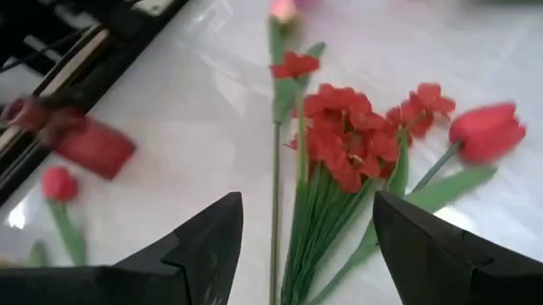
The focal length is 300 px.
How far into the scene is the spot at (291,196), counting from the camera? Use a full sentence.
The depth at the spot at (291,196) is 26.2 cm.
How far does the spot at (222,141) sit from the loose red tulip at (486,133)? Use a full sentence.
The segment joining the loose red tulip at (486,133) and the spot at (222,141) has a length of 23.3 cm.
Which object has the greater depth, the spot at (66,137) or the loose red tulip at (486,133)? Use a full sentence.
Between the spot at (66,137) and the loose red tulip at (486,133), the object deeper in the scene is the spot at (66,137).
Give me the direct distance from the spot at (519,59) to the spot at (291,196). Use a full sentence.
As the crow flies, the spot at (519,59) to the spot at (291,196) is 21.5 cm.
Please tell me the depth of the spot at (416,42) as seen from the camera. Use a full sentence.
In this image, the depth of the spot at (416,42) is roughly 27.5 cm.
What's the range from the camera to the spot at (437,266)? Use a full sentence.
The z-distance from the camera to the spot at (437,266) is 6.8 cm.
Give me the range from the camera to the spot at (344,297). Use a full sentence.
Measured from the camera, the spot at (344,297) is 21.5 cm away.
